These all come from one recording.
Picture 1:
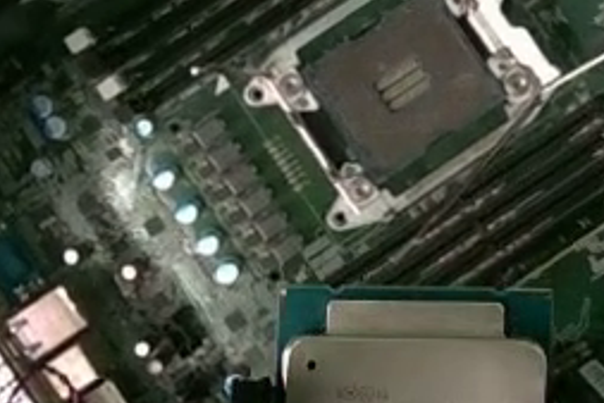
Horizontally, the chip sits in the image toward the right.
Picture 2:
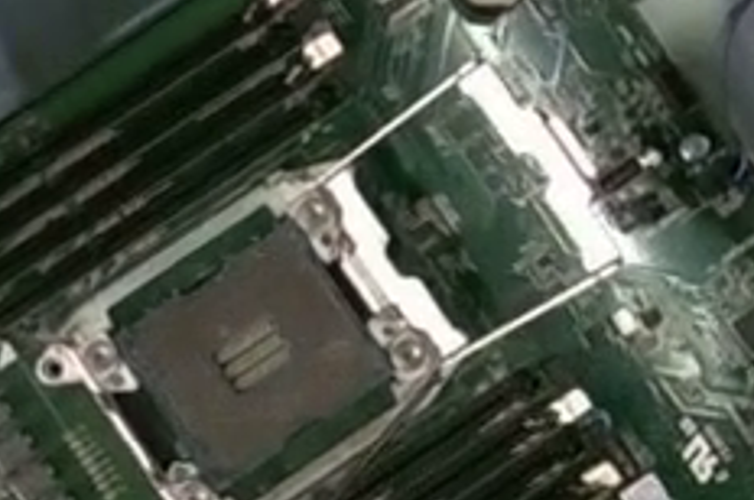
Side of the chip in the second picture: left.
